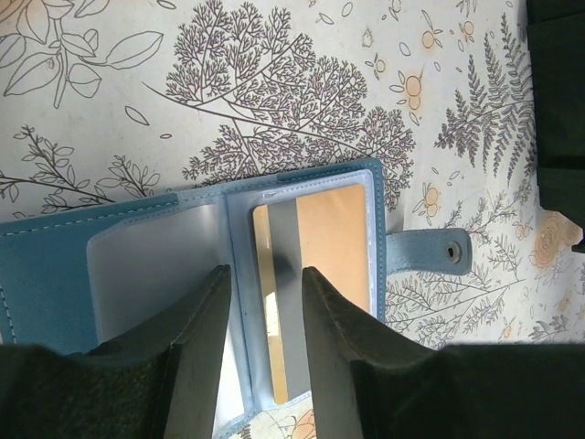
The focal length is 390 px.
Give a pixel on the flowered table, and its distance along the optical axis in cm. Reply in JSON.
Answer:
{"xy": [67, 120], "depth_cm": 11.4}

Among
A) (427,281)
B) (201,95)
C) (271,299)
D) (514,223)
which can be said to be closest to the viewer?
(201,95)

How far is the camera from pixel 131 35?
120 millimetres

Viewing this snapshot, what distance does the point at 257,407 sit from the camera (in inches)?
6.59

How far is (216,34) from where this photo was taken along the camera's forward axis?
0.446 ft

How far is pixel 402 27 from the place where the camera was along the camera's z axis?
0.186m

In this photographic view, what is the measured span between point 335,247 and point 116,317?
92 mm

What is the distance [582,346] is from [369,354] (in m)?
0.038

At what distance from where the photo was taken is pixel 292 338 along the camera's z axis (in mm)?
167

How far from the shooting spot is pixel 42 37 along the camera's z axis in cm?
10.7

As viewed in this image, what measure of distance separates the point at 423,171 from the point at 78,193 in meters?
0.165

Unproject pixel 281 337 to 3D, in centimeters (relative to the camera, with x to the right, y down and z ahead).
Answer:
(-0.5, 4.9, 16.4)

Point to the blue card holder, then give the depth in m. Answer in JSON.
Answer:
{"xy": [39, 266], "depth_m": 0.112}

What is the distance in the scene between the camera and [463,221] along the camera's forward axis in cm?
24.0

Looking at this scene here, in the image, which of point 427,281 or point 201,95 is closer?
point 201,95

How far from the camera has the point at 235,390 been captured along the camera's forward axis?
0.158 meters

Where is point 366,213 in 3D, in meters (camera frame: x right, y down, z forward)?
(0.033, -0.003, 0.179)

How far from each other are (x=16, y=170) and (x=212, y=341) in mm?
75

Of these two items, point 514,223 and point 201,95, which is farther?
point 514,223

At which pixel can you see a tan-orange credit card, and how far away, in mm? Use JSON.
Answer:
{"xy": [332, 239], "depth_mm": 171}
